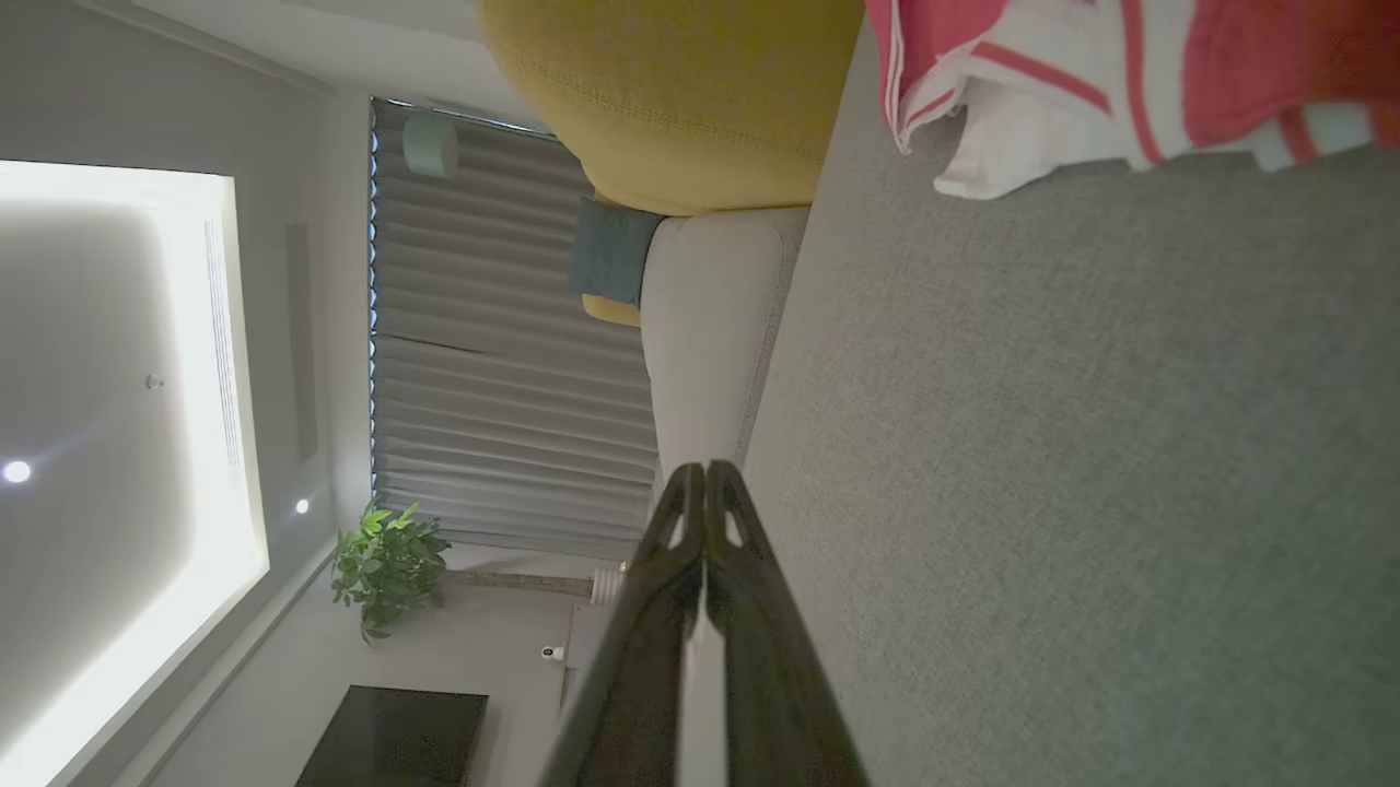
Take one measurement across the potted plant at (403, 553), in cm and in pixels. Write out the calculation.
Physical size ≈ 75.0 cm
Endpoints: (342, 603), (438, 525)
Size in pixels = √((438 − 342)² + (603 − 525)²) = 124 px
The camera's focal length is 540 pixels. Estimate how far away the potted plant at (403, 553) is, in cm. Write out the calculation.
Distance from the camera = focal length × physical size / size in pixels = 540 × 75.0 / 124 = 326.6 cm
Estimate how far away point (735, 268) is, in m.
0.70
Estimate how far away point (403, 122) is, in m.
3.21
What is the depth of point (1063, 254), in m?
0.15
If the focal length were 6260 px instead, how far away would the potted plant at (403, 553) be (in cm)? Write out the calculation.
Distance from the camera = focal length × physical size / size in pixels = 6260 × 75.0 / 124 = 3786.3 cm
